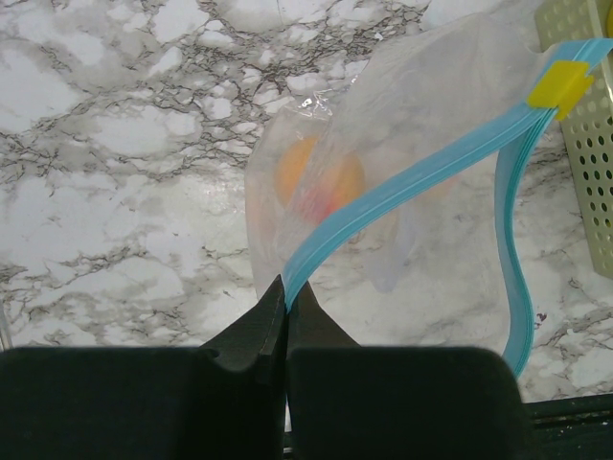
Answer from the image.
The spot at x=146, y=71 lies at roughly 0.38m from the camera.
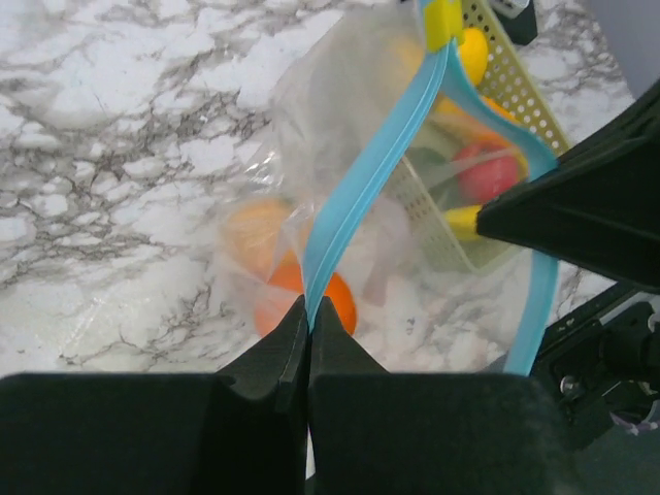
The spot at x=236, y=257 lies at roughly 0.43m from the camera.
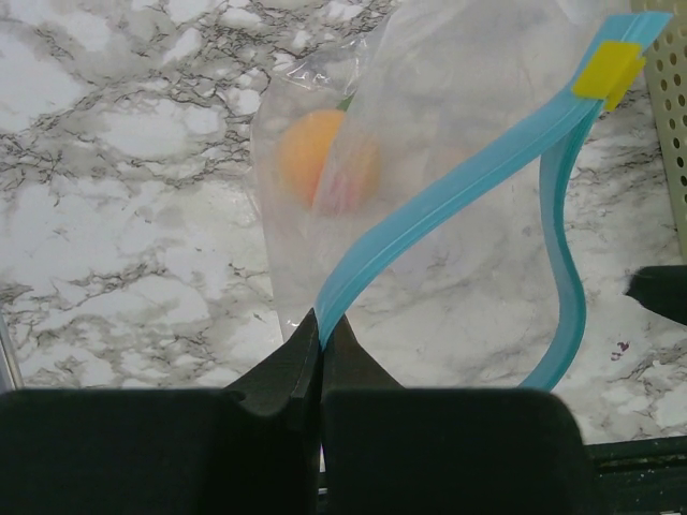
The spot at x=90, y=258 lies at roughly 0.40m from the camera.
